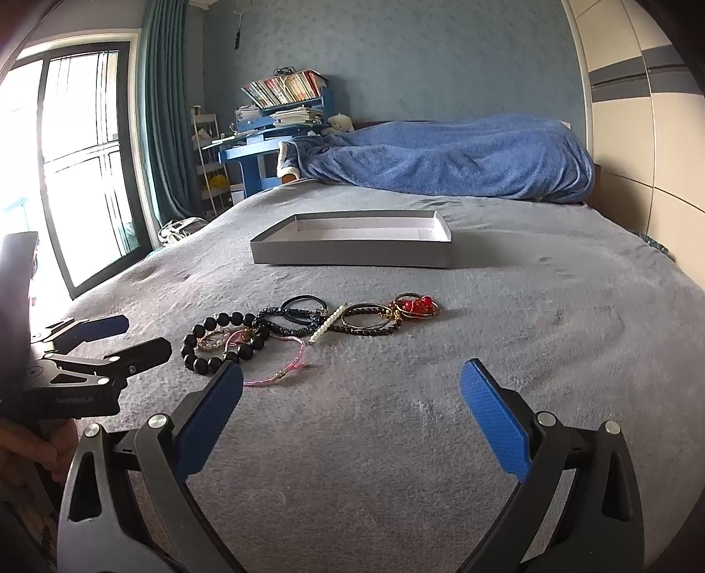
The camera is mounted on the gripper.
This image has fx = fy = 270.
The surface at [265, 162] is how far from the camera, in inches? -> 79.1
Is the surface at [540, 236] set back farther from the camera than the crumpled blue quilt near [463, 154]? -> No
I need the actual distance from the surface at [485, 143] to the crumpled blue quilt near [463, 154], not the on-screen one. I need it in inches. -> 5.0
Report the depth value at the surface at [485, 143]. I need it in inches. -> 35.5
